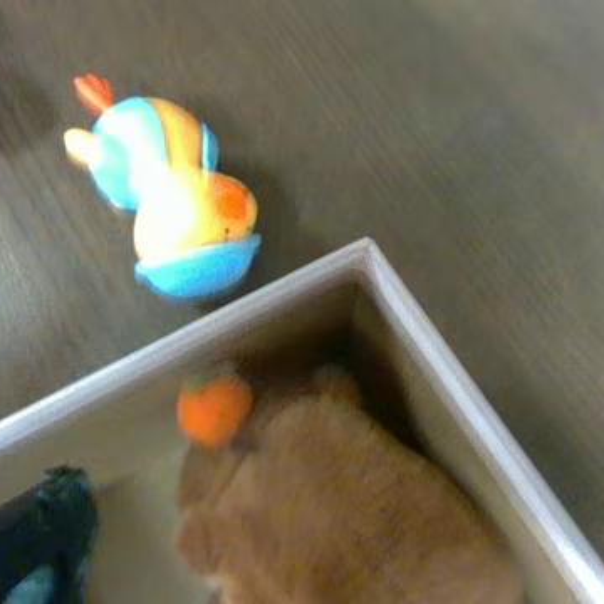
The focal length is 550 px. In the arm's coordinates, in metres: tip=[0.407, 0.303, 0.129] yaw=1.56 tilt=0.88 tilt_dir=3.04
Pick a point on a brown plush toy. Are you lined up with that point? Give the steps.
Brown plush toy: pixel (328, 520)
Spot straight below the gripper: (320, 522)
Error right in the picture ~ 0.002 m
Error up in the picture ~ 0.000 m
Picture right, in the arm's axes = (cos(yaw), sin(yaw)) = (cos(1.56), sin(1.56)) = (0.011, 1.000)
Picture up, in the arm's axes = (-sin(yaw), cos(yaw)) = (-1.000, 0.011)
Move = error right * picture right + error up * picture up = 0.002 * (0.011, 1.000) + 0.000 * (-1.000, 0.011) = (0.000, 0.002) m
Target = tip + move = (0.407, 0.303) + (0.000, 0.002) = (0.407, 0.305) m
Distance to move = sqrt(0.000**2 + 0.002**2) = 0.002 m
Lined up (within 0.02 m)? 0.002 < 0.02, so yes
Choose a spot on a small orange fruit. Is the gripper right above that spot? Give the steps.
Small orange fruit: pixel (217, 395)
Spot straight below the gripper: (320, 522)
Error right in the picture ~ -0.032 m
Error up in the picture ~ 0.037 m
Picture right, in the arm's axes = (cos(yaw), sin(yaw)) = (cos(1.56), sin(1.56)) = (0.011, 1.000)
Picture up, in the arm's axes = (-sin(yaw), cos(yaw)) = (-1.000, 0.011)
Move = error right * picture right + error up * picture up = -0.032 * (0.011, 1.000) + 0.037 * (-1.000, 0.011) = (-0.037, -0.032) m
Target = tip + move = (0.407, 0.303) + (-0.037, -0.032) = (0.370, 0.271) m
Distance to move = sqrt((-0.037)**2 + (-0.032)**2) = 0.049 m
Lined up (within 0.02 m)? 0.049 >= 0.02, so no
